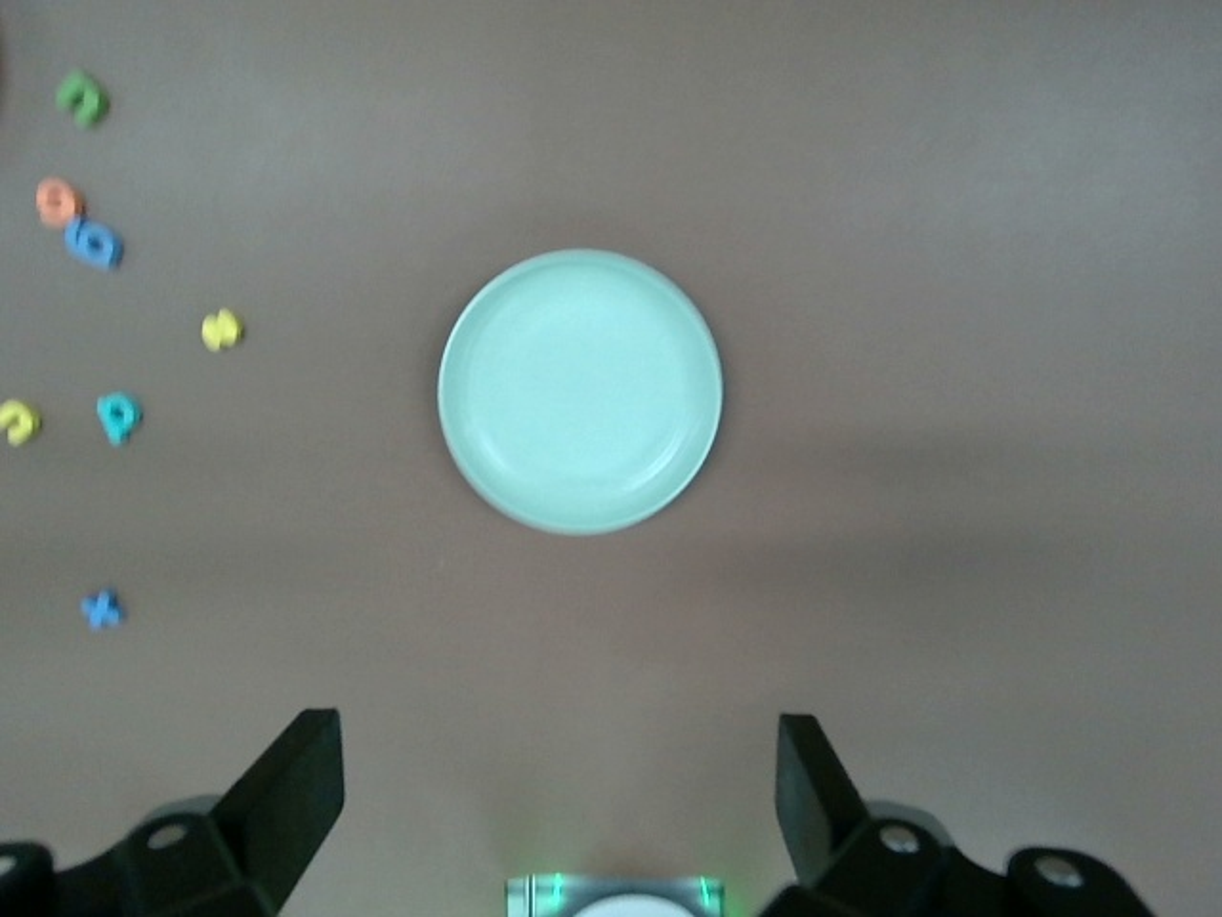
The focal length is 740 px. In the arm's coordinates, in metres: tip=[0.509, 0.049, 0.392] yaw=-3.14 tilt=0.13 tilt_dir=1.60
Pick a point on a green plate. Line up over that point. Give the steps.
Green plate: at (583, 390)
Going straight down, the gripper lands at: (593, 413)
Gap right in the image ≈ -0.007 m
Gap up in the image ≈ 0.017 m
Image right, in the arm's axes = (cos(yaw), sin(yaw)) = (cos(-3.14), sin(-3.14)) = (-1.000, -0.002)
Image up, in the arm's axes = (-sin(yaw), cos(yaw)) = (0.002, -1.000)
Move = gap right × image right + gap up × image up = -0.007 × (-1.000, -0.002) + 0.017 × (0.002, -1.000) = (0.007, -0.017) m
Target = tip + move = (0.509, 0.049) + (0.007, -0.017) = (0.516, 0.032) m
Length of the move = √(0.007² + (-0.017)²) = 0.018 m
Already lined up (within 0.02 m)? 0.018 < 0.02, so yes
